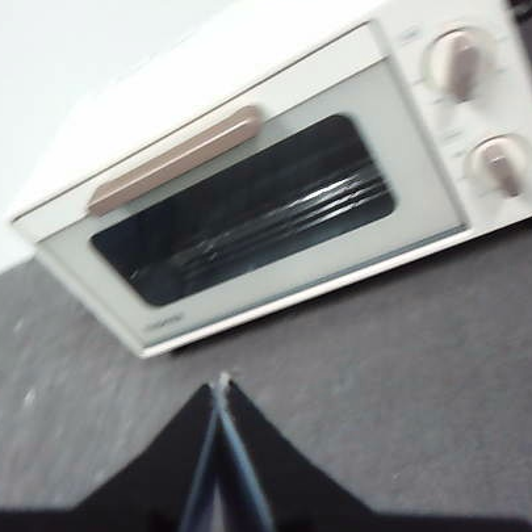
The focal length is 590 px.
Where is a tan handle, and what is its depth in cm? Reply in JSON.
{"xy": [241, 126], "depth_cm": 35.0}
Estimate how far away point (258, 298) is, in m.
0.48
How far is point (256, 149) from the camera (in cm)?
38.7
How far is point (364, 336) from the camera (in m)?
0.44
